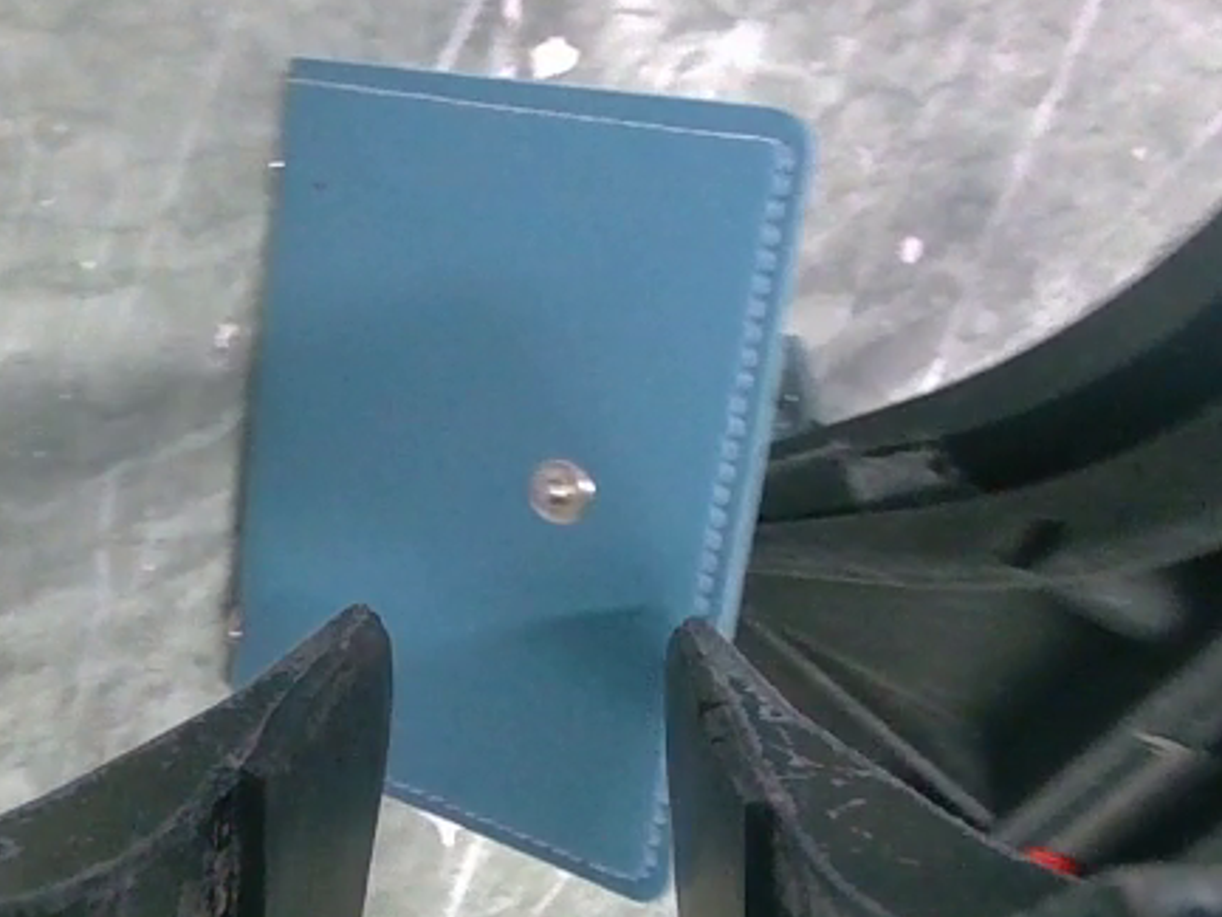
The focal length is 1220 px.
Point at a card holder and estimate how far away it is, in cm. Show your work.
Location: (531, 232)
Edge pixels: (464, 825), (552, 85)
Apparent span = sqrt((552 - 464)**2 + (825 - 85)**2) = 745 px
Real span ~ 10.3 cm
Distance = focal length * real span / apparent span = 1220 * 10.3 / 745 = 16.9 cm
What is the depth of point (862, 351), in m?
0.28
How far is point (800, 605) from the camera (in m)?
0.17
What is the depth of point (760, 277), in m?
0.15
